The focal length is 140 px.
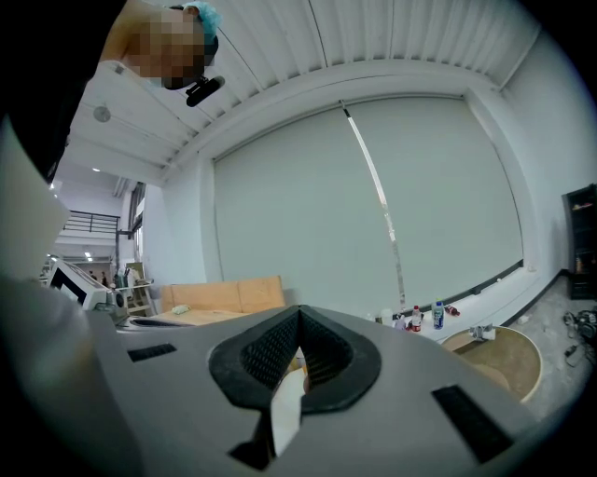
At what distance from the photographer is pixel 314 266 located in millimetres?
1171

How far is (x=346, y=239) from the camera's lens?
1.103m

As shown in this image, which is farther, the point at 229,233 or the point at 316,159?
the point at 229,233

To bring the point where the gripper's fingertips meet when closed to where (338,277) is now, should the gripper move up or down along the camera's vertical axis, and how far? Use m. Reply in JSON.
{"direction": "down", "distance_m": 0.265}

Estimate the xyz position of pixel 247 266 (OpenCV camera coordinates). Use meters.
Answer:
(-0.535, 0.290, 1.370)

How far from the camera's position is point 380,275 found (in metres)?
1.014

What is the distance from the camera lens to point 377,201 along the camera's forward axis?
104.0 cm

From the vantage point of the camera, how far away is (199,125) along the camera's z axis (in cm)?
129.7

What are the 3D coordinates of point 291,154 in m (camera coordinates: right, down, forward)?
(-0.087, -0.838, 1.275)

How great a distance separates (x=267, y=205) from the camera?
4.347 feet

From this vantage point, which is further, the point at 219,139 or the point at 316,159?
the point at 219,139

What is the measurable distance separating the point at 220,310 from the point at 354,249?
1.330 m

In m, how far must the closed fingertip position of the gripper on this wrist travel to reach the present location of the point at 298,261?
1.117

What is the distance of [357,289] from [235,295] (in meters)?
1.040

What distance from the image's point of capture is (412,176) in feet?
3.110

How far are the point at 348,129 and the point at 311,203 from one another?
83.9 centimetres

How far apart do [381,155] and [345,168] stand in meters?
0.354

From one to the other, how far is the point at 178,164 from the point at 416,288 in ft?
10.438

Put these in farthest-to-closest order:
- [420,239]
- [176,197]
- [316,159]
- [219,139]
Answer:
[176,197], [219,139], [316,159], [420,239]

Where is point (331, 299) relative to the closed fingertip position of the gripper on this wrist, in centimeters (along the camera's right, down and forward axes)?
(27.1, 46.2, 101.0)

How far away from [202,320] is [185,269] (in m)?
0.835

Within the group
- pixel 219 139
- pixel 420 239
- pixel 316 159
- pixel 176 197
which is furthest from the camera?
pixel 176 197

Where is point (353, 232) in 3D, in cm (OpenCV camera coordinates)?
(42.4, -4.9, 109.0)

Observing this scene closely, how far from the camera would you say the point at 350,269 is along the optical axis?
1.085 m

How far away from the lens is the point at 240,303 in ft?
3.633

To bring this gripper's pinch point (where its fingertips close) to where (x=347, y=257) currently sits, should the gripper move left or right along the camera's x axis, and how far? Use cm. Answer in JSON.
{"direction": "right", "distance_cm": 38.6}

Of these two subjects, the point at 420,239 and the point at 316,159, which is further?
the point at 316,159
